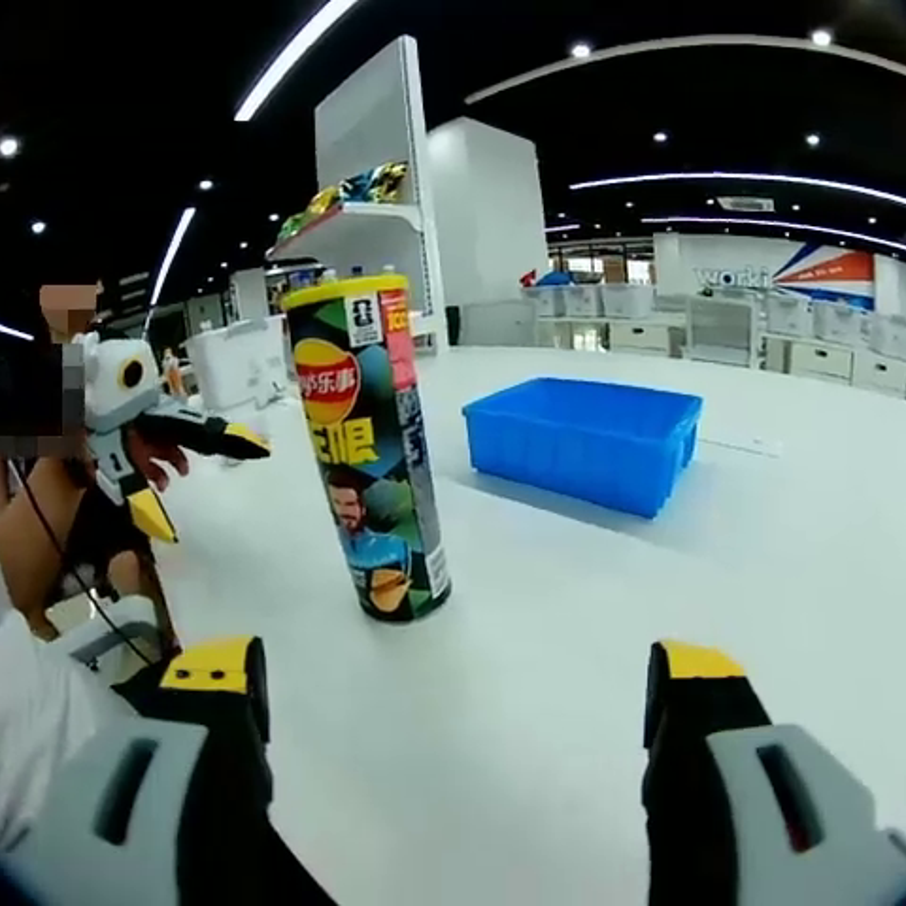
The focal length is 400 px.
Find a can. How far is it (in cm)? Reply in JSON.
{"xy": [352, 338], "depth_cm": 17.6}
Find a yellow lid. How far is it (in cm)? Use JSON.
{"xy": [389, 282], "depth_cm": 17.8}
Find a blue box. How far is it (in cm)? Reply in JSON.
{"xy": [612, 444], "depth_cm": 31.7}
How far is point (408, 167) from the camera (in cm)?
109.0
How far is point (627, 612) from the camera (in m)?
0.228
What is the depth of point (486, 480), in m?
0.432
